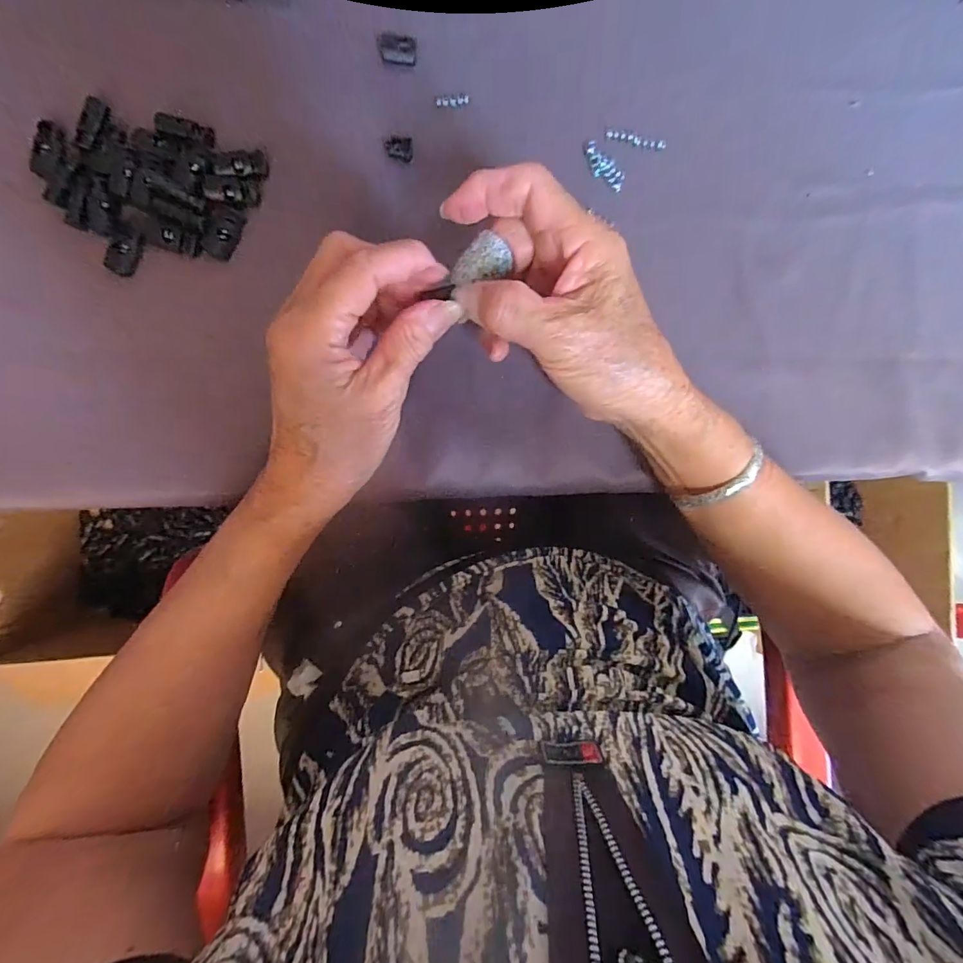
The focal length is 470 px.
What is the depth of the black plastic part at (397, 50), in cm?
27.8
